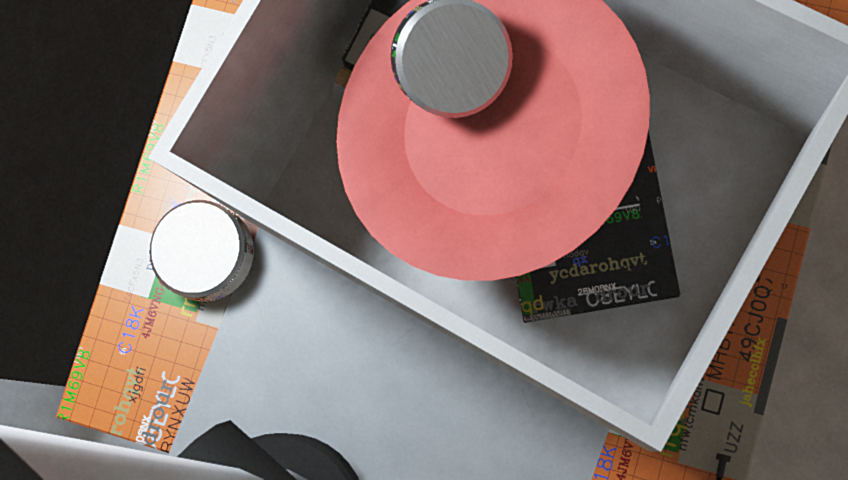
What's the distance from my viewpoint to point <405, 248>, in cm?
87.2cm
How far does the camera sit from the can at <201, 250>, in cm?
100.9cm
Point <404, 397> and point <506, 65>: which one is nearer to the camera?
point <506, 65>
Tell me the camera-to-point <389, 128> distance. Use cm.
90.6cm
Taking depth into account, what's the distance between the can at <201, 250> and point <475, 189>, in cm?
26.8cm
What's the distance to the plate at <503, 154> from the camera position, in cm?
87.2cm
